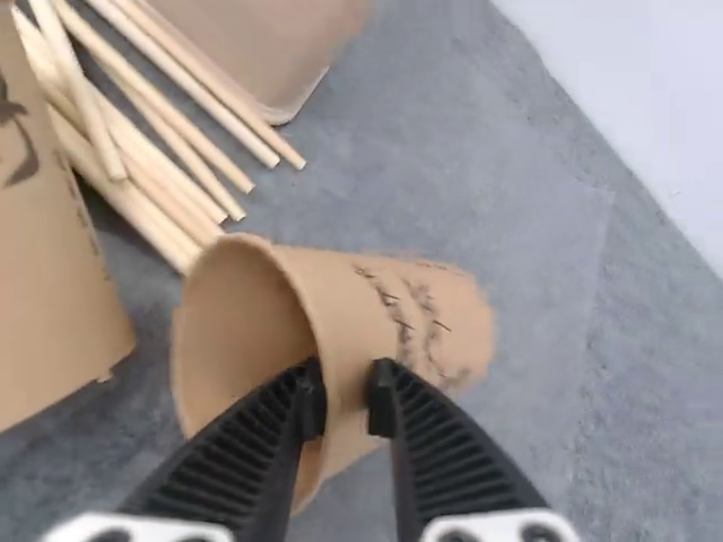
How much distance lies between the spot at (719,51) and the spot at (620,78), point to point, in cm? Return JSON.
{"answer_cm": 6.6}
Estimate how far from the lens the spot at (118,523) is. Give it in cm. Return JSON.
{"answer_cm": 7.2}
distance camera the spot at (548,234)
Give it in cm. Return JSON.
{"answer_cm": 32.6}
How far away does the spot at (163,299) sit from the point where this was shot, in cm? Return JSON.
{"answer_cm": 16.7}
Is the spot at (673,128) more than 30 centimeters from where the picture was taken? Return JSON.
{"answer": true}
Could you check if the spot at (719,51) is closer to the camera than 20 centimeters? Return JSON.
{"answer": false}
